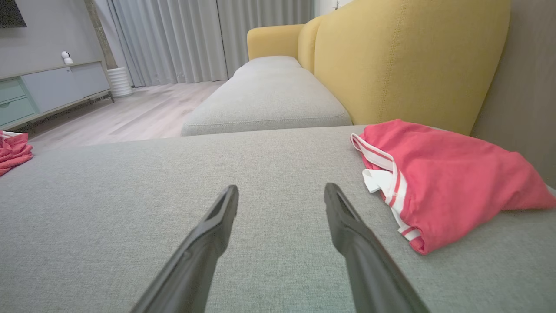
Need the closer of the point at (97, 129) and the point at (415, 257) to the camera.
the point at (415, 257)
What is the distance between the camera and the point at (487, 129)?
~0.562 m
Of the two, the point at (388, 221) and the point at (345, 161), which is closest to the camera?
the point at (388, 221)
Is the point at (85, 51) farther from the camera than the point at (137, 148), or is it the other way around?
the point at (85, 51)
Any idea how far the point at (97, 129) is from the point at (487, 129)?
~2.444 m
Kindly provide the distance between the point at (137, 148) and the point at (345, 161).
~0.380 m
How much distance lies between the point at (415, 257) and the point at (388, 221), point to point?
~0.041 m
